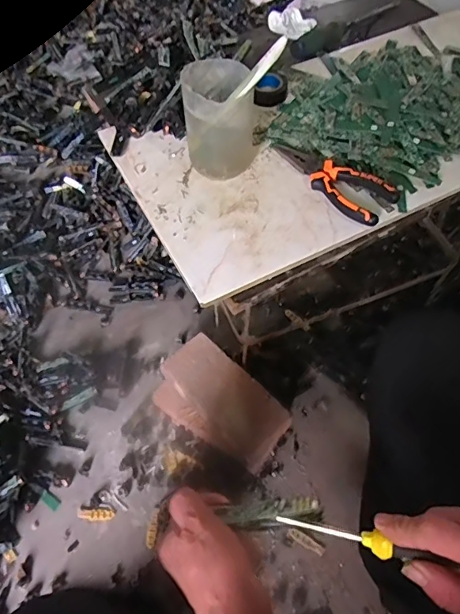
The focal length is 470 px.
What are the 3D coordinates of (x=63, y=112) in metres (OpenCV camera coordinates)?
(-0.462, -0.539, 1.308)

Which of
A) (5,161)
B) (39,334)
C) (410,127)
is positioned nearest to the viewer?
(410,127)

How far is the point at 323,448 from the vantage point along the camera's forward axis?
0.813m

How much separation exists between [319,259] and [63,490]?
1.889ft

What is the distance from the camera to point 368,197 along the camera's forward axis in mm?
539

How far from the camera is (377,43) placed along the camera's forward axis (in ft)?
2.299

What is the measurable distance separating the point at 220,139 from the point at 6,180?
84.3 centimetres

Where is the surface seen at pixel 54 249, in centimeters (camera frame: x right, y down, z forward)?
(-38.2, -12.4, 102.3)

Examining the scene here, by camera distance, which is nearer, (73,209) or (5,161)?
(73,209)

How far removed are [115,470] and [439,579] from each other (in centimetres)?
60.3

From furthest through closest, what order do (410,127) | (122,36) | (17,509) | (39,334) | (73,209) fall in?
(122,36), (73,209), (39,334), (17,509), (410,127)

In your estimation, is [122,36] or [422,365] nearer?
[422,365]

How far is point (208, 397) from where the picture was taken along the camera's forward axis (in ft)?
2.514

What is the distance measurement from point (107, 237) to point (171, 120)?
0.526 metres

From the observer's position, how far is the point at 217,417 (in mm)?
749

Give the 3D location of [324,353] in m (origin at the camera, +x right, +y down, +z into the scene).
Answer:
(0.180, 0.088, 0.897)

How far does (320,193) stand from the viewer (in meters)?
0.536

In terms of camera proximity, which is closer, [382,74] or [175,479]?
[382,74]

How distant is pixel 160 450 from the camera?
0.816 m

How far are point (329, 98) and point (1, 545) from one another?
0.783 m

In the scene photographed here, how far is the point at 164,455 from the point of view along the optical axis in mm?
811

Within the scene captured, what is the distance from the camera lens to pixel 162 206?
527 millimetres

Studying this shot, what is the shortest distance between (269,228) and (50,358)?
58.4 centimetres
